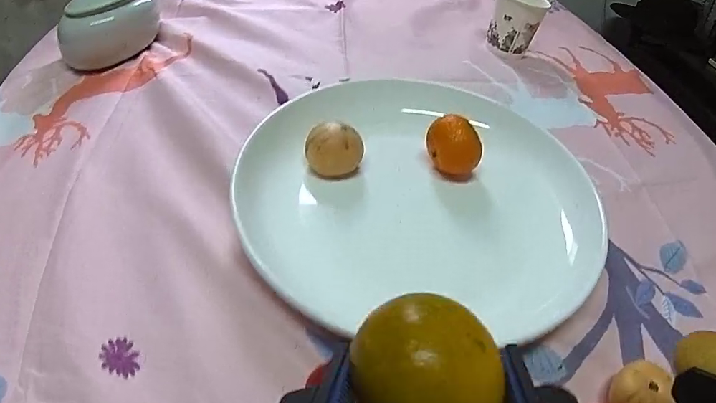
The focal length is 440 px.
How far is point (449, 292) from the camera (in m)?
0.27
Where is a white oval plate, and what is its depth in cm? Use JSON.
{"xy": [418, 247], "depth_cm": 28.6}
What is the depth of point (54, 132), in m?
0.30
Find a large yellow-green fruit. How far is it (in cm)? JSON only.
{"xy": [427, 368], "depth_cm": 9.5}
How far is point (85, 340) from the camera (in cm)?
19.6
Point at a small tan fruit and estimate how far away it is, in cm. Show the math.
Pixel: (334, 150)
Endpoints: (304, 150), (363, 150)
Apparent size = 363 - 304 = 59 px
Real size ≈ 4.1 cm
Depth = focal length * real size / apparent size = 440 * 4.1 / 59 = 30.6 cm
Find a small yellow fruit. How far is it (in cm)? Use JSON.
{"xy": [705, 356], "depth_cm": 13.5}
